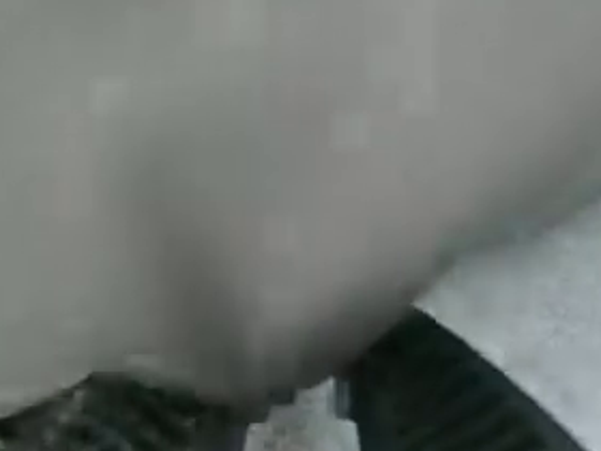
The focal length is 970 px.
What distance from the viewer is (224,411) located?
0.111 meters

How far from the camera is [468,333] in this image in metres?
0.158

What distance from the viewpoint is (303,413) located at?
168 mm

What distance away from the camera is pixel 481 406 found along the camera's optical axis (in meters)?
0.104

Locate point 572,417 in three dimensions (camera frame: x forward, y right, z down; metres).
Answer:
(0.163, 0.045, 0.032)

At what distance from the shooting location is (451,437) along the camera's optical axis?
0.100 metres

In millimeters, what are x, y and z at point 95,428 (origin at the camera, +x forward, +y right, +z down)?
(102, -21, 20)

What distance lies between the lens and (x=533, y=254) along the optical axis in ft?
0.497

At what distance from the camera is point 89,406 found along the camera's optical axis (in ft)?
0.344

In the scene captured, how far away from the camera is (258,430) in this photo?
170 mm

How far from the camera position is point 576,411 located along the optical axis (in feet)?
0.533
